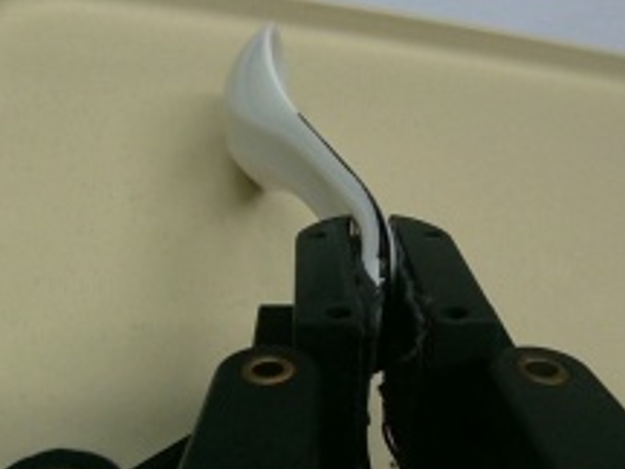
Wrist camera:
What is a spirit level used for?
A spirit level is used to check whether a surface is perfectly horizontal or vertical.
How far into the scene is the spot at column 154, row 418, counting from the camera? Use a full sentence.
The depth of the spot at column 154, row 418 is 12.9 centimetres.
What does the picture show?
A black gripper holds a white, curved, spoon-like object over a plain beige surface.
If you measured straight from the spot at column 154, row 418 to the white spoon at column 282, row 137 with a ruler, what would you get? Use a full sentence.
The real-world distance between the spot at column 154, row 418 and the white spoon at column 282, row 137 is approximately 6.7 centimetres.
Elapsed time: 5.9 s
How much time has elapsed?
5.9 seconds
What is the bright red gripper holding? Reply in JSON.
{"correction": "The gripper is black, not red.", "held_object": "a white, curved, spoon-like object"}
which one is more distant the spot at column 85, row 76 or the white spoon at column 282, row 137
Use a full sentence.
Of the spot at column 85, row 76 and the white spoon at column 282, row 137, the one with the larger depth is the spot at column 85, row 76.
